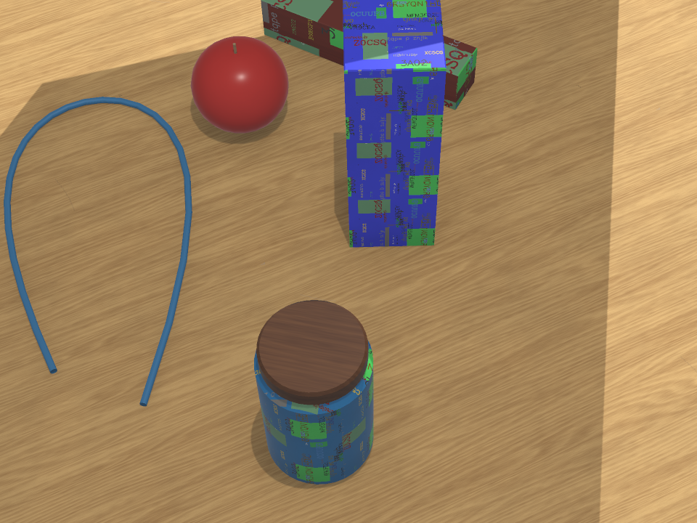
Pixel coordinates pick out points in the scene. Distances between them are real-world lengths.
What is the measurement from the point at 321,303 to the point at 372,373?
2.25 inches

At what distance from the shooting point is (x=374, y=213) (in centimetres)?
92.2

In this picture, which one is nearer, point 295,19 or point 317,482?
point 317,482

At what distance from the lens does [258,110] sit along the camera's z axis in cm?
98.5

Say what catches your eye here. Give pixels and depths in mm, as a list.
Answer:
- box (393, 119): 831 mm

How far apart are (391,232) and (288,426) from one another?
0.759 feet

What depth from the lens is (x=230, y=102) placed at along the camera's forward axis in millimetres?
977

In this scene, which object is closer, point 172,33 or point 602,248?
point 602,248

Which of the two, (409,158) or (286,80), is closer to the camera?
(409,158)

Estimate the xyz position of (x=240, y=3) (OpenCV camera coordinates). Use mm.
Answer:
(-104, -249, 1127)

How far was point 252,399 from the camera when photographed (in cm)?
88.1

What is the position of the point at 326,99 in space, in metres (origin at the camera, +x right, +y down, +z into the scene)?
(-0.020, -0.146, 1.053)

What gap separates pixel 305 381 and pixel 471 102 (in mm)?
404

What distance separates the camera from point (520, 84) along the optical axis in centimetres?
105.9

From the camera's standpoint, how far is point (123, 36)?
3.624 feet

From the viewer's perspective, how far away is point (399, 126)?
2.745ft

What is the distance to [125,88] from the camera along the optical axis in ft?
3.499

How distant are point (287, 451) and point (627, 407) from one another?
260mm
